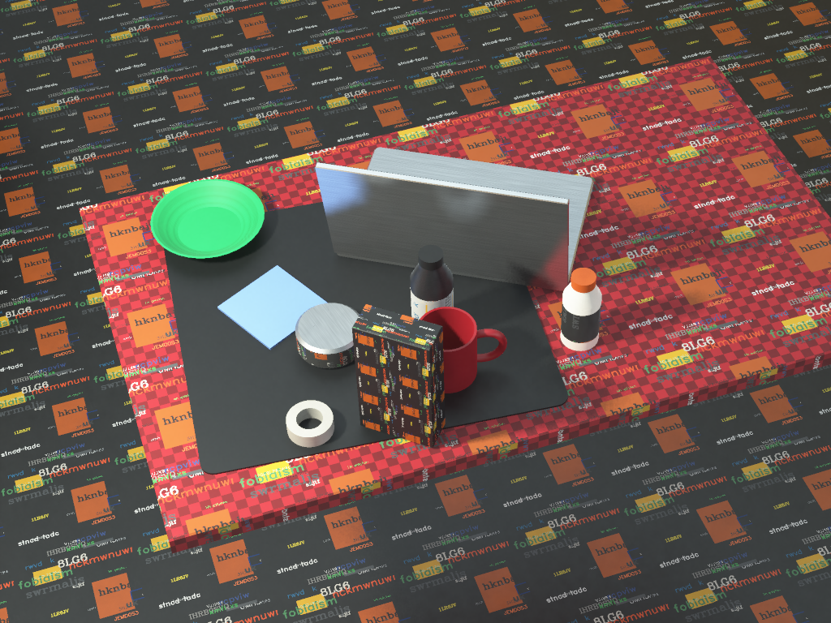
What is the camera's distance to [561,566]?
2.58 meters

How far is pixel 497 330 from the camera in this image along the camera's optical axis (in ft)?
6.14

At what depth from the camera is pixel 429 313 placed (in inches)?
73.94

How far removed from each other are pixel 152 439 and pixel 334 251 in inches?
14.21

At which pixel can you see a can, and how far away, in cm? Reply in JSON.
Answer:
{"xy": [326, 335], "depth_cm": 191.3}

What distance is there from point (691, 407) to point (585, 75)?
0.95 meters

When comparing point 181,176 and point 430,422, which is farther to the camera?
point 181,176

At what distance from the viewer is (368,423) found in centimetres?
185.2

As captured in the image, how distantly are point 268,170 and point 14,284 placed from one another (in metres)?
1.07

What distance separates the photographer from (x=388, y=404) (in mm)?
1808

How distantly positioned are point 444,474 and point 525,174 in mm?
491

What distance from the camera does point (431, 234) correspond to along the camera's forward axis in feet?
6.41

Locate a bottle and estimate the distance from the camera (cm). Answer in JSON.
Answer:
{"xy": [581, 311], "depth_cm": 188.0}

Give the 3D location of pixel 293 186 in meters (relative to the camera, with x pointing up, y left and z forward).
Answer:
(0.171, 0.168, 2.151)

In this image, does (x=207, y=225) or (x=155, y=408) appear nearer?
(x=155, y=408)

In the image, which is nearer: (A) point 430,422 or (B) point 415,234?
(A) point 430,422

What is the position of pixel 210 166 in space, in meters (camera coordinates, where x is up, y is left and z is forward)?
(0.303, 0.429, 3.276)

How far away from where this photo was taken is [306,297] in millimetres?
2001

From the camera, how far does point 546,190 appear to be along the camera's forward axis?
6.923 feet
